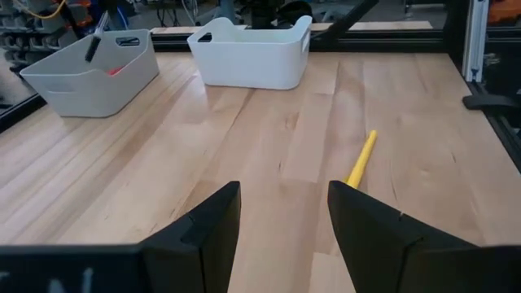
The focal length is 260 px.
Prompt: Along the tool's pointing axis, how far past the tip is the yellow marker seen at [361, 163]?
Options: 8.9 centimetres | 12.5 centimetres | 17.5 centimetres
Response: 17.5 centimetres

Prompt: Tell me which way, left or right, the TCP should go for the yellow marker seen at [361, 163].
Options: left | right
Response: right

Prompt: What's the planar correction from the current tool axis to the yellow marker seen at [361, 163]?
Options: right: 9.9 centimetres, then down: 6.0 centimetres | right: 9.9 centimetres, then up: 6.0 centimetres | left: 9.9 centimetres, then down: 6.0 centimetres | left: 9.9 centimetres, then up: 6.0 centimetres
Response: right: 9.9 centimetres, then down: 6.0 centimetres

